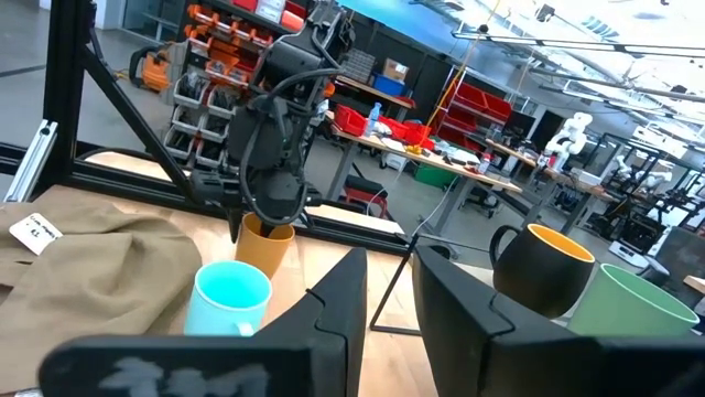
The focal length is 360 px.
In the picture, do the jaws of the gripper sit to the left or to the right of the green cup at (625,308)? left
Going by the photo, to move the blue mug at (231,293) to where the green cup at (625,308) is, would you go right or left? right
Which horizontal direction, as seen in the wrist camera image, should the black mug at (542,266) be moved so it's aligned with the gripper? left
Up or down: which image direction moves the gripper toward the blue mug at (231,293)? down
